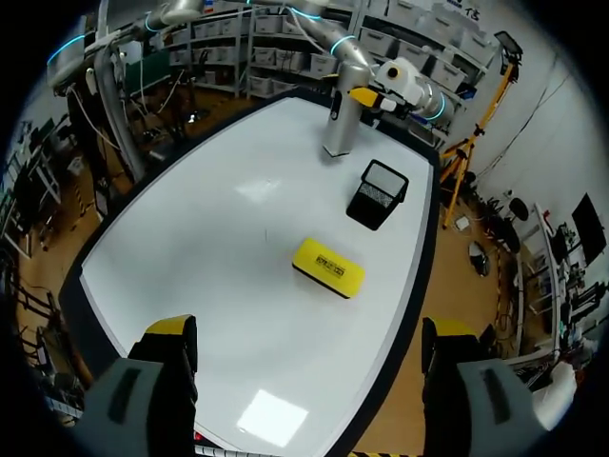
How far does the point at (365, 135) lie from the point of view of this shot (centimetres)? Maybe 56.5 cm.
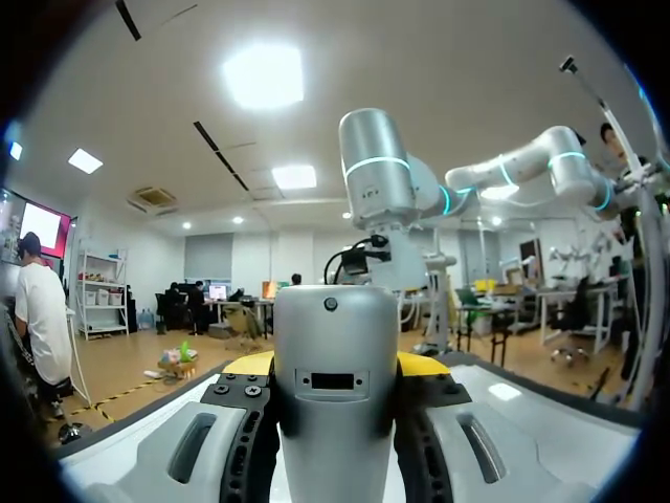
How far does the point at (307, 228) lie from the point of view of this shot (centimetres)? Maybe 500.7 cm.
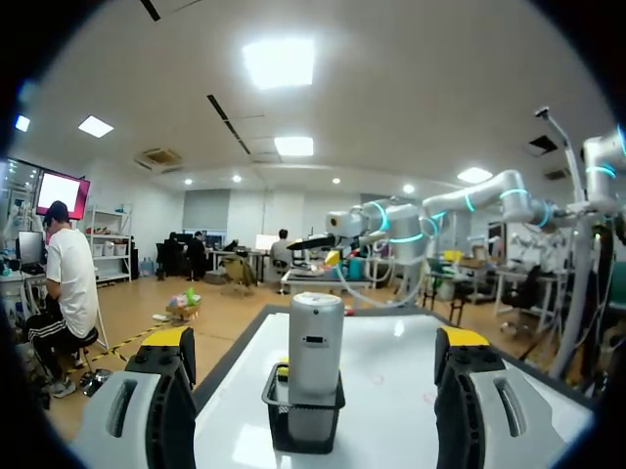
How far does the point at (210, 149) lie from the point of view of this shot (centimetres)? Maybe 306.5 cm.
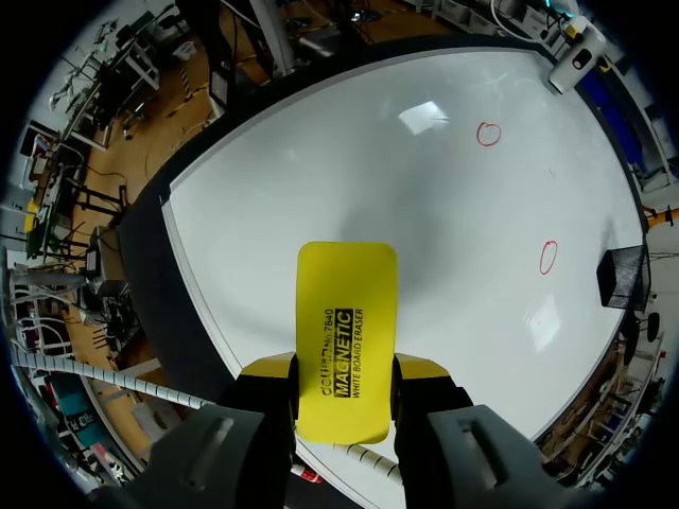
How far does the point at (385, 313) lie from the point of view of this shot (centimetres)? Maybe 9.1 cm.
